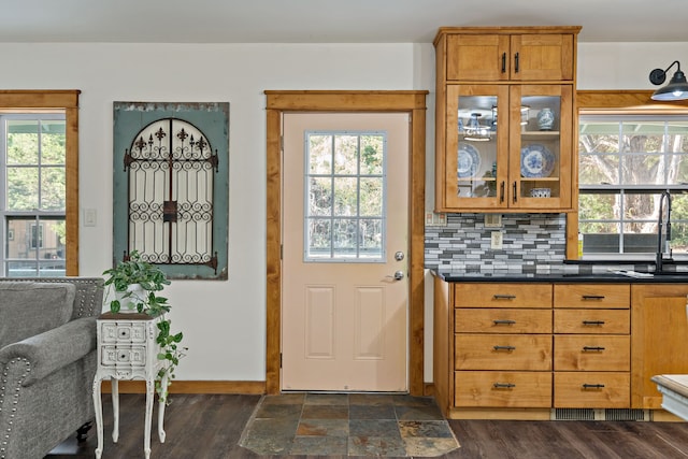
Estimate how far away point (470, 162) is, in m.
3.285
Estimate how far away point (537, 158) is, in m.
3.273
